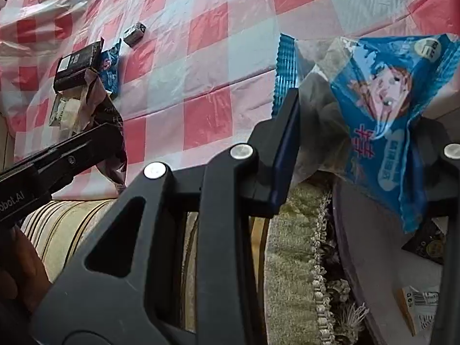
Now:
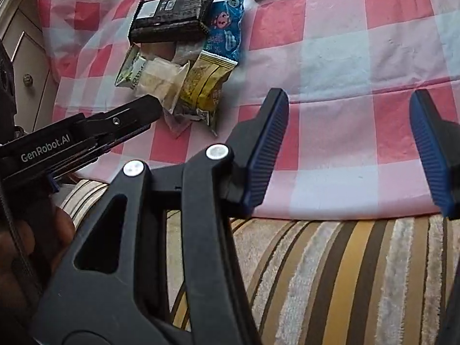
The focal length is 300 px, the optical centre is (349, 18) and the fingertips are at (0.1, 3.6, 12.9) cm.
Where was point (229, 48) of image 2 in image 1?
[110, 84]
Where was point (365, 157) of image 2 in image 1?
[177, 146]
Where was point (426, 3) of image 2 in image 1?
[225, 28]
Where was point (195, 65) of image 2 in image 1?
[90, 99]
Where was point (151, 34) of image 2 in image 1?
[66, 82]
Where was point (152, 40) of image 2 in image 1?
[67, 86]
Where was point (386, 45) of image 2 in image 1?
[195, 66]
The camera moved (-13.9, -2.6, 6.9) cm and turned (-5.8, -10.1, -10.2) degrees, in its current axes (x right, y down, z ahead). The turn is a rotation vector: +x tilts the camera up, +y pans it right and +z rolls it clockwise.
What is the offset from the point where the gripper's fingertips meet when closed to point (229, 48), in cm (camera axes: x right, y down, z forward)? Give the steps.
In image 1: (110, 84)
Lens distortion: too large to triangulate
Estimated depth ≈ 26.2 cm
Right of the camera ≈ -11.2 cm
Down from the camera ≈ 2.8 cm
Offset = (right, down, depth) - fingertips = (-11.2, 2.8, 26.2) - (0.1, 3.6, 12.9) = (-11.3, -0.8, 13.3) cm
Between the fingers? no
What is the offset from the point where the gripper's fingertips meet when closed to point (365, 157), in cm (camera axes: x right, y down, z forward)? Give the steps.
In image 1: (177, 146)
Lens distortion: too large to triangulate
Estimated depth ≈ 18.3 cm
Right of the camera ≈ 1.0 cm
Down from the camera ≈ 9.1 cm
Offset = (right, down, depth) - fingertips = (1.0, 9.1, 18.3) - (0.1, 3.6, 12.9) = (0.9, 5.5, 5.4) cm
Between the fingers? no
